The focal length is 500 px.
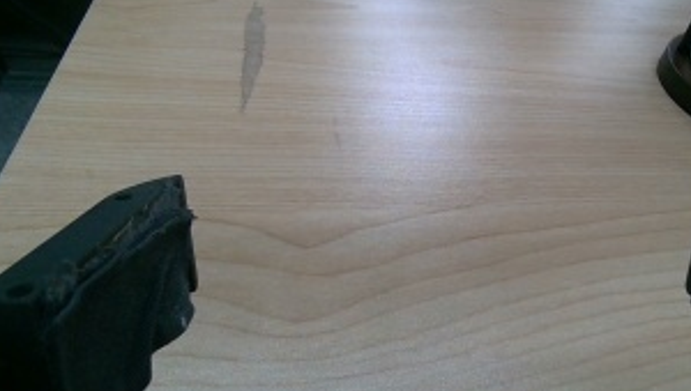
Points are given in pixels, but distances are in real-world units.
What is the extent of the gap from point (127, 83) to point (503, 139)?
151 mm

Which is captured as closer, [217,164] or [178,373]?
[178,373]

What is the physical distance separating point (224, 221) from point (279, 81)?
0.08 m

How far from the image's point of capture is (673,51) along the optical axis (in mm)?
244

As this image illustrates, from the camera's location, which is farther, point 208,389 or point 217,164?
point 217,164

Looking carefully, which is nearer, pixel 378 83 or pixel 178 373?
pixel 178 373

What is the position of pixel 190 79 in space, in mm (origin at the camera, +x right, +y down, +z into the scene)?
(-63, -47, 208)

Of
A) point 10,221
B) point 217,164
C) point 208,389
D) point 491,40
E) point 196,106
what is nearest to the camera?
point 208,389

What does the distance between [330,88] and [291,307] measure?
0.350 ft

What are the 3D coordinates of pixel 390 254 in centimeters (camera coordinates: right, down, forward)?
(1.4, 1.8, 15.3)

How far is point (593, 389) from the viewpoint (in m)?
0.13

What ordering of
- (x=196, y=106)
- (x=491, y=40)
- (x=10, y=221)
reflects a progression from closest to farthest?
(x=10, y=221)
(x=196, y=106)
(x=491, y=40)

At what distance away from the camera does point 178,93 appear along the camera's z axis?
201 mm

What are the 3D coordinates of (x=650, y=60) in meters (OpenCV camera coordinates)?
(0.168, -0.074, 0.259)

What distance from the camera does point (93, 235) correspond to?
6.8 cm

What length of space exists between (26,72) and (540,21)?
1540 mm

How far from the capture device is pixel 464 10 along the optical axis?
0.28m

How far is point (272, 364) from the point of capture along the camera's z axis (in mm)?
126

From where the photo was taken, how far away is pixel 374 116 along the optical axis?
202 mm

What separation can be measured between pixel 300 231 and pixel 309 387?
0.05 m

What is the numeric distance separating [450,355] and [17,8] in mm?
1473

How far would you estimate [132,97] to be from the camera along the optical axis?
19.7cm

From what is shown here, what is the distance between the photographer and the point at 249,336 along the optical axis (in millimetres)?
131
